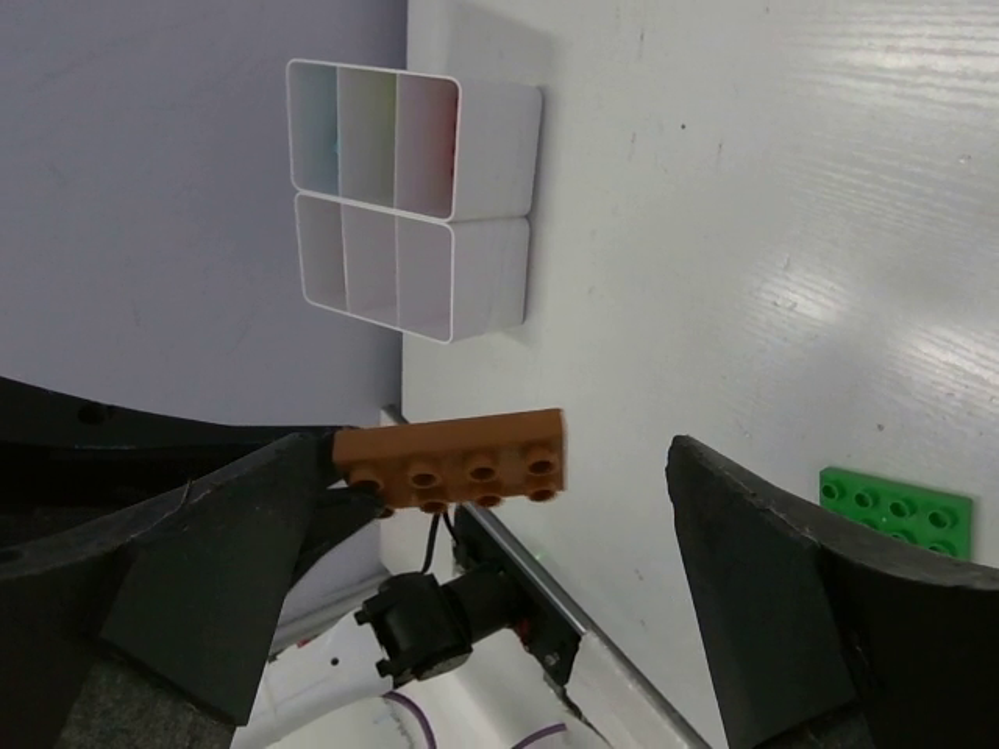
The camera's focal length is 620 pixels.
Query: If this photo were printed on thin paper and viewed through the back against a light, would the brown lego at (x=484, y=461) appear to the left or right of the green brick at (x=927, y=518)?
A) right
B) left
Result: A)
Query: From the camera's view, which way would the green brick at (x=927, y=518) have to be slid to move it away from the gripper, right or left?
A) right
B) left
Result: A)
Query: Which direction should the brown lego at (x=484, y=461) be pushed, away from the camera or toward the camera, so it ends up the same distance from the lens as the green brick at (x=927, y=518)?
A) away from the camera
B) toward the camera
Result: A)
